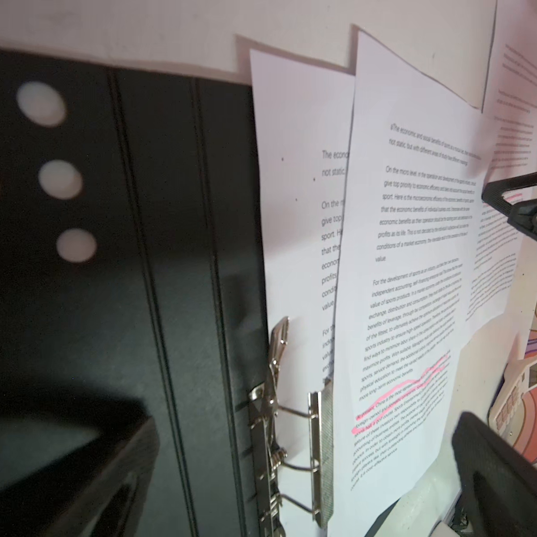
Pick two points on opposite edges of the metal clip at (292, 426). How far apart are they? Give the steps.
Actual size ≈ 3.4 cm
Opposite edges: (250, 427), (331, 426)
Apparent size = √((331 - 250)² + (427 - 426)²) = 81 px
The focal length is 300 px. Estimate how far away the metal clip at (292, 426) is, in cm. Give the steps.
Distance = focal length · actual size / apparent size = 300 · 3.4 / 81 = 12.6 cm
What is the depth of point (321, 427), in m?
0.120
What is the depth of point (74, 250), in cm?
7.4
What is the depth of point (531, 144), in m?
0.353
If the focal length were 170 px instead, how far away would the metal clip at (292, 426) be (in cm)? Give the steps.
Distance = focal length · actual size / apparent size = 170 · 3.4 / 81 = 7.1 cm
